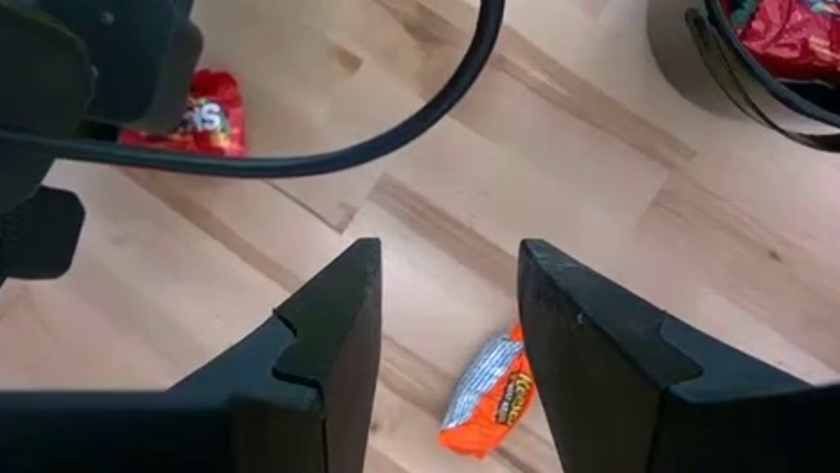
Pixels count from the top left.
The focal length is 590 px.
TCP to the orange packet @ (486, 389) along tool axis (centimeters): 14.8
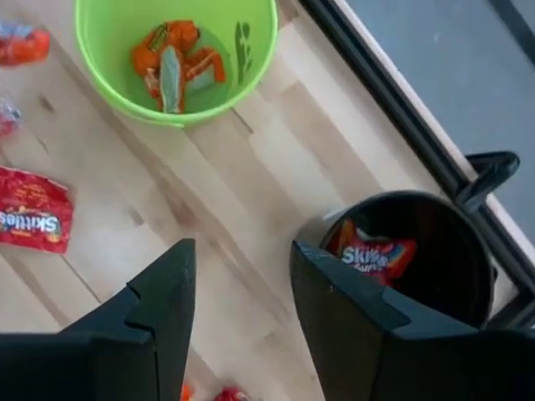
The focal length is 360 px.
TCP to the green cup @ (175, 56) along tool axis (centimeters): 25.8
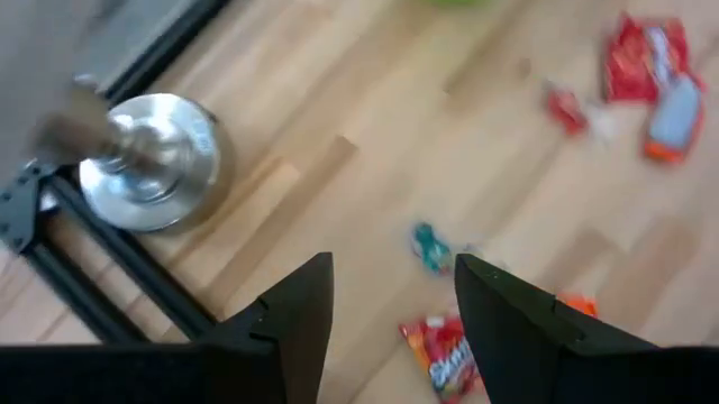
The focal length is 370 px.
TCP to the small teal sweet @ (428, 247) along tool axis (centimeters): 19.2
